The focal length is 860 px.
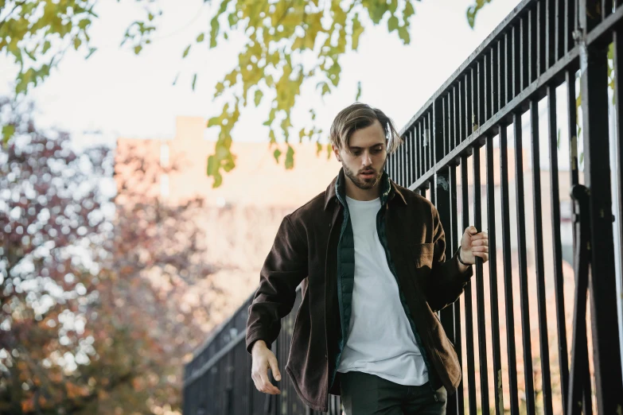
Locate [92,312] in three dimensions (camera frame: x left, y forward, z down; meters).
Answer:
(4.02, 15.75, 1.94)

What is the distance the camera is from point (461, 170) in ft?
11.0

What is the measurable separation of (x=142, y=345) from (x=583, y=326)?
1764 cm

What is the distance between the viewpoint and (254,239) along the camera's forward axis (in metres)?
33.8

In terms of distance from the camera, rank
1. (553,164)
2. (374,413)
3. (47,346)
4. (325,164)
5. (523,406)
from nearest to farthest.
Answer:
1. (553,164)
2. (374,413)
3. (523,406)
4. (47,346)
5. (325,164)

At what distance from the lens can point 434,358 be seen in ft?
9.57

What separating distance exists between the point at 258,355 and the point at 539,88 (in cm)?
138

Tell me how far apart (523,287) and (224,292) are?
20971mm

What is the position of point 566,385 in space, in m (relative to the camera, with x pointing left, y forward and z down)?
(-0.70, 2.37, 0.49)

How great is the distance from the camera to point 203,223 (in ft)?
118

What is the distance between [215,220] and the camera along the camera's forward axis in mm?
35250

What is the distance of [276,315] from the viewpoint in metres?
3.26

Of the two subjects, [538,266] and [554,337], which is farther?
[554,337]

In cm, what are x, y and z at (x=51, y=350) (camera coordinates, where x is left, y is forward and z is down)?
(446, 1470, 245)

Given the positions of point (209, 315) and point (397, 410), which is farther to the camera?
point (209, 315)

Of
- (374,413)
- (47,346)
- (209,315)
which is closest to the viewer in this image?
(374,413)

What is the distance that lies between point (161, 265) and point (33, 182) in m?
4.82

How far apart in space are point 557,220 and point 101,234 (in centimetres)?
1528

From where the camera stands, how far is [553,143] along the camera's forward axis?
7.93 ft

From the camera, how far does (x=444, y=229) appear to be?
3686mm

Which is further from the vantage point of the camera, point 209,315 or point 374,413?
point 209,315

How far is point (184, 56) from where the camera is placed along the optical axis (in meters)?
6.42

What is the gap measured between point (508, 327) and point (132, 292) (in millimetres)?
17203
